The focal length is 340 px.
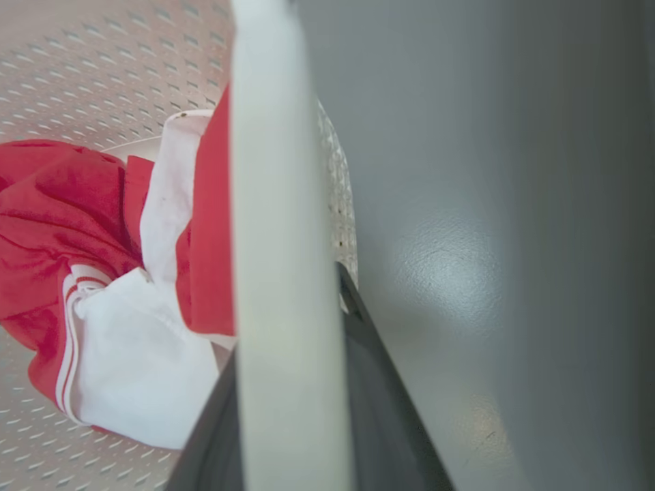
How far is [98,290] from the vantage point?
6.55 inches

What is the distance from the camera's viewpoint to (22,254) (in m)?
0.17

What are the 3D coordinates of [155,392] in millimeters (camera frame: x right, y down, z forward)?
(-86, 74, 158)

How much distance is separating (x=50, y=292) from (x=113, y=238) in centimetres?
4.5

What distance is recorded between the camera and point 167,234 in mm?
163

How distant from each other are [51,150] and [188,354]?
0.14m

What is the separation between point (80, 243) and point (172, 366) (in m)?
0.09

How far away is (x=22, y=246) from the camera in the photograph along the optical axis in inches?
6.51

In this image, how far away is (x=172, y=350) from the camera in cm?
15.9

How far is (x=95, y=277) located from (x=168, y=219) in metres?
0.06

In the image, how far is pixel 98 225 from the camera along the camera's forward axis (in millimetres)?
183

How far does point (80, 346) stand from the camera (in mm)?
160

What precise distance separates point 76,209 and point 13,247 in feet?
0.12

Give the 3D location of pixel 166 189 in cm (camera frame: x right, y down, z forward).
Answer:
(-8.4, -2.9, 16.8)

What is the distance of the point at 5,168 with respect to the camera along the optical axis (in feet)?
0.57

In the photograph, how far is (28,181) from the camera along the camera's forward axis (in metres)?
0.17

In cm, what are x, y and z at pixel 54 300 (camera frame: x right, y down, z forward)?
(-15.3, 3.1, 17.2)
